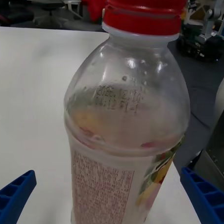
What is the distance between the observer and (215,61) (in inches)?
117.10

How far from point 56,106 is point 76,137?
0.884 ft

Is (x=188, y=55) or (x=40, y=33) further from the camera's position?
(x=188, y=55)

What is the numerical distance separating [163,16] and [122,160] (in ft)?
0.19

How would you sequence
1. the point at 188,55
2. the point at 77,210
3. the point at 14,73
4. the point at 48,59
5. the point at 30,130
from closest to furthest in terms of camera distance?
the point at 77,210 → the point at 30,130 → the point at 14,73 → the point at 48,59 → the point at 188,55

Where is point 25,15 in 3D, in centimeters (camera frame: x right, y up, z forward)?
(-103.6, 114.6, 232.0)

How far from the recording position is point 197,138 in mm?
1524

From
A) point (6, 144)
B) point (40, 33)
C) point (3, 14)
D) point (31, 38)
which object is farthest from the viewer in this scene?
point (3, 14)

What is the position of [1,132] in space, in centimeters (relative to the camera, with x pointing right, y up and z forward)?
(-16.4, -3.0, 28.0)

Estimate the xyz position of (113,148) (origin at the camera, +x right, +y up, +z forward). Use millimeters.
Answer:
(0, -16, 83)

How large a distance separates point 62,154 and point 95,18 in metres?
2.62

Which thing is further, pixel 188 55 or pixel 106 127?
pixel 188 55

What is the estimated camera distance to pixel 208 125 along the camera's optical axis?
5.474 feet

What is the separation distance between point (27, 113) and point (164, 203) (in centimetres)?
25.0

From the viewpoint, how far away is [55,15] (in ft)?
11.43

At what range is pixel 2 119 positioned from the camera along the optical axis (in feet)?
0.99

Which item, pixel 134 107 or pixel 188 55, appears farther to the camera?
pixel 188 55

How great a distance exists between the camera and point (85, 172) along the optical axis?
0.10m

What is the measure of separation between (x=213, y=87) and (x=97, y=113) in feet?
8.21

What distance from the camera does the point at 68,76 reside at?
0.44 meters

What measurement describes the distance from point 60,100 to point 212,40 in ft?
10.91

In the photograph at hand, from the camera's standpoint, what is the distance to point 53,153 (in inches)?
10.15

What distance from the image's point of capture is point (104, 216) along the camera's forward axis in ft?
0.40
